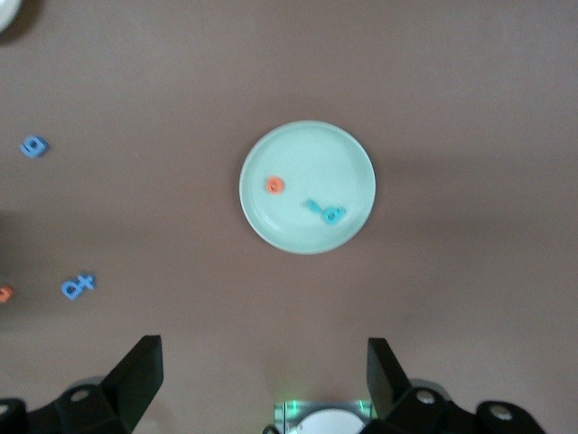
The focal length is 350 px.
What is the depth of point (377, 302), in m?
0.611
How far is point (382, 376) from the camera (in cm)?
12.3
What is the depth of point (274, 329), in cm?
62.9
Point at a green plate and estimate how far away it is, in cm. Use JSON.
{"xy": [323, 167], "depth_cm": 51.8}
